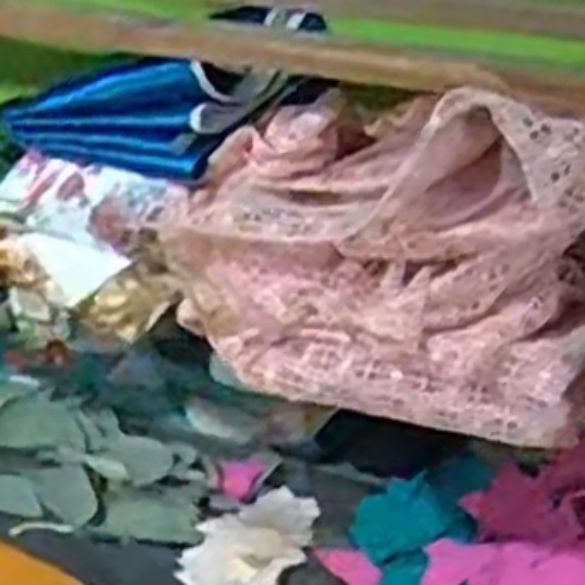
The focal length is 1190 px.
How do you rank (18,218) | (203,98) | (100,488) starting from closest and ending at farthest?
(203,98), (18,218), (100,488)

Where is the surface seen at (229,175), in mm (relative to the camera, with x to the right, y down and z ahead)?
(-48, -89, 929)

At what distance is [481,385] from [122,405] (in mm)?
585

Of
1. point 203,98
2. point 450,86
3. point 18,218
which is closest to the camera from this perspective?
point 450,86

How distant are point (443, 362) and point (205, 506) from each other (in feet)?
1.309

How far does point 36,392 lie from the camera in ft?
4.289

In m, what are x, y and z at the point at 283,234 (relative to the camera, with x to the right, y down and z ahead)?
(-0.006, -0.041, 0.861)

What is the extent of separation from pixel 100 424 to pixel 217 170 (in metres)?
0.438

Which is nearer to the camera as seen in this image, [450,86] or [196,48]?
[450,86]

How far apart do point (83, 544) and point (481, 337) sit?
0.475m

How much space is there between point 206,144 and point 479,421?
0.972ft

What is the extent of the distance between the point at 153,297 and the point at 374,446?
0.304m

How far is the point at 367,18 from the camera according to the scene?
41.95 inches

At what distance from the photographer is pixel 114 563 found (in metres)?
1.085

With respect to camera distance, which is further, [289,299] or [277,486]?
[277,486]

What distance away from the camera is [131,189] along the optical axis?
0.950 m

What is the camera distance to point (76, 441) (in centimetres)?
123.9

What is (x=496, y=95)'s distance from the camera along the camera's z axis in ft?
2.557

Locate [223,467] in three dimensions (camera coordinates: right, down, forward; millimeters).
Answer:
(-68, 174, 1178)

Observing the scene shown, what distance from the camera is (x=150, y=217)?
37.52 inches

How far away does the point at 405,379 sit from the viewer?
839mm

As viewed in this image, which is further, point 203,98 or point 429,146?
point 203,98

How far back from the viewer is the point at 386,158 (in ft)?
2.896
